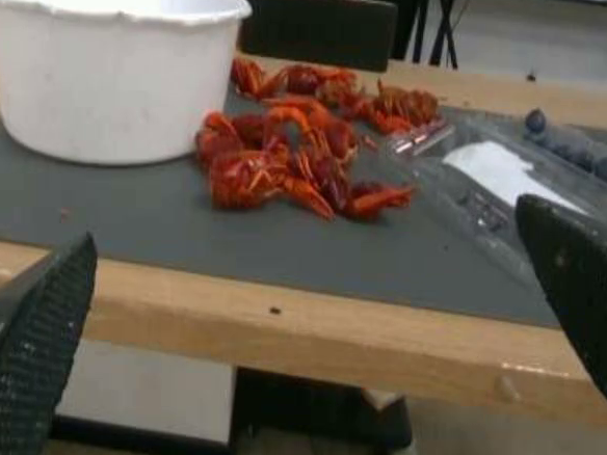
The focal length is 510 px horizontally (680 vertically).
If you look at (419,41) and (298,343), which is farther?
(419,41)

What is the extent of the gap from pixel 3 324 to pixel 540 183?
0.379 metres

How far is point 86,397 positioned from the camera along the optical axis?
3.738 feet

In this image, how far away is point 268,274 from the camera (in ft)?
0.957

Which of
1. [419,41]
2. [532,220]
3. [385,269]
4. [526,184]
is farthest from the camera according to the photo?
[419,41]

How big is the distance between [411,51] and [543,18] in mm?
853

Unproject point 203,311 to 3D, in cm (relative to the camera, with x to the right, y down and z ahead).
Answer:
(-5.2, 3.2, 26.0)

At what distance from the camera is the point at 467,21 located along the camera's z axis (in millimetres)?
2858

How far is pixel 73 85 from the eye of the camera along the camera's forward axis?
1.106 ft

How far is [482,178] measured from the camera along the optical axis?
38.8cm

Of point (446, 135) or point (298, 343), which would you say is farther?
point (446, 135)

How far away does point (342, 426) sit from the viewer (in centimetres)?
125.5

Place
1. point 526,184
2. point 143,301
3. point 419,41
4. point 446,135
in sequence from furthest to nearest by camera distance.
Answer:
point 419,41 > point 446,135 > point 526,184 > point 143,301

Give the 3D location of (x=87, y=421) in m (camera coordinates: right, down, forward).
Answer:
(-0.503, 0.338, 1.152)

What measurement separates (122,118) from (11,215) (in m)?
0.091

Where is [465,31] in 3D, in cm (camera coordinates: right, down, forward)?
(89.6, -82.5, 287.6)

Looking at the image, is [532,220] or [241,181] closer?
[532,220]

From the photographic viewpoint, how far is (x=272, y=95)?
0.564 m

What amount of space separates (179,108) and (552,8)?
2984mm

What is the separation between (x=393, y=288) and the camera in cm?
30.1

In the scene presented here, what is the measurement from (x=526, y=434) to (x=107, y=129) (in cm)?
138.7

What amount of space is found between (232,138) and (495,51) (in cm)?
287.1

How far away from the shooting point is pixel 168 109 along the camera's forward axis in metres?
0.369
